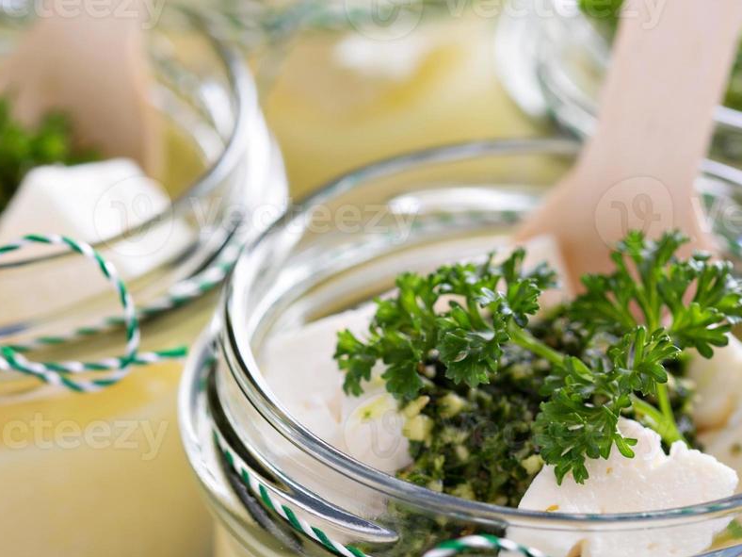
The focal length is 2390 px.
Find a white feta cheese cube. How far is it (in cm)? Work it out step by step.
Pixel: (626, 498)
Endpoints: (502, 555), (734, 475)
Size in pixels = sqrt((734 - 502)**2 + (555 - 475)**2) = 245 px
Physical size ~ 2.8 cm
Distance from the camera = focal length * physical size / size in pixels = 2390 * 2.8 / 245 = 27.3 cm
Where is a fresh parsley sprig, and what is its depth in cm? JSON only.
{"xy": [572, 385], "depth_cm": 27.7}
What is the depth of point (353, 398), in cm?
29.0
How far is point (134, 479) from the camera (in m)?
0.33
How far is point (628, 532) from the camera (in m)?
0.27
